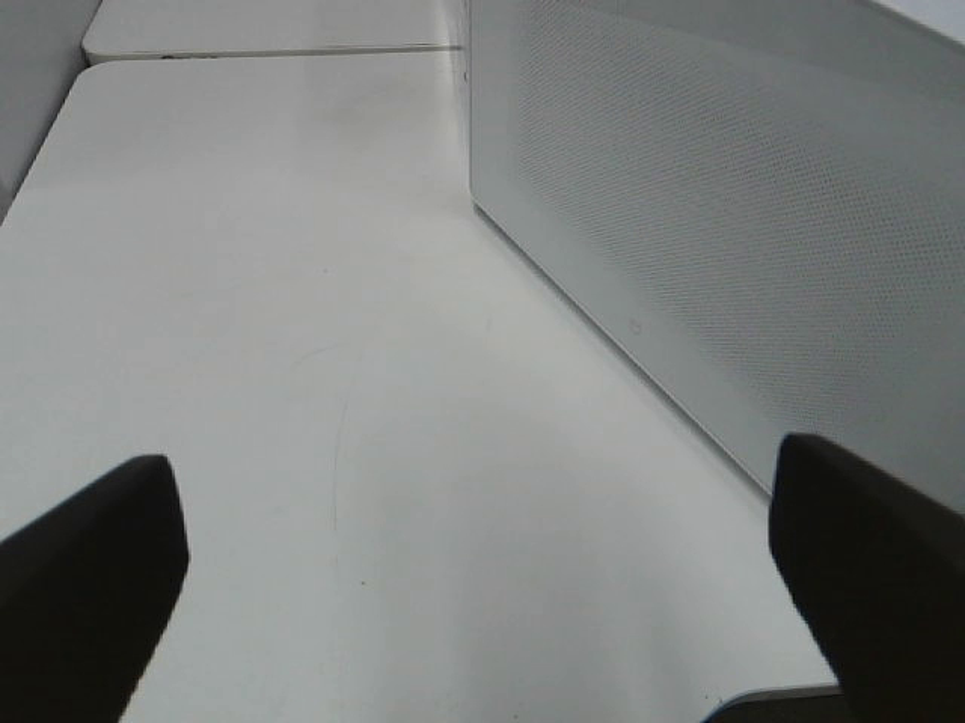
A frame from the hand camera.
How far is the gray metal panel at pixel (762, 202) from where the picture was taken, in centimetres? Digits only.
31

